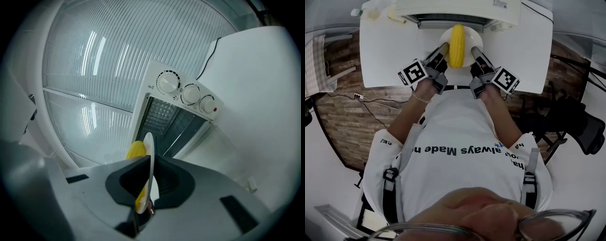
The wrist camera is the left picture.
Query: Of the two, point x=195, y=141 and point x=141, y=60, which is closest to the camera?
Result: point x=195, y=141
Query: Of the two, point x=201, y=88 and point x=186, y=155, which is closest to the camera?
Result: point x=201, y=88
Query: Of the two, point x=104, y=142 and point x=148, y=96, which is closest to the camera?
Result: point x=148, y=96
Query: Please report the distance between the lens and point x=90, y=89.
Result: 15.3 inches
